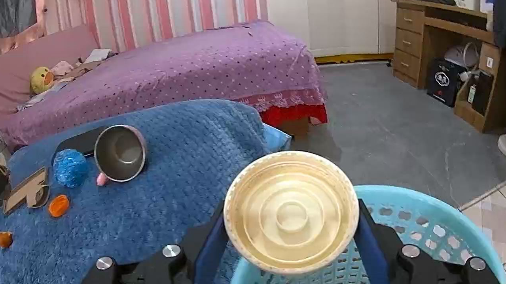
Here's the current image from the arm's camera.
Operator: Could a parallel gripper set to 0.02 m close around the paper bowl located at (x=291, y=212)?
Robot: No
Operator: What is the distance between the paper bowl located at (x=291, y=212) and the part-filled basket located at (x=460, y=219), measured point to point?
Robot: 7.9 in
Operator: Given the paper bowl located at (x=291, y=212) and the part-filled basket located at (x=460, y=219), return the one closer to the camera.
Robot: The paper bowl
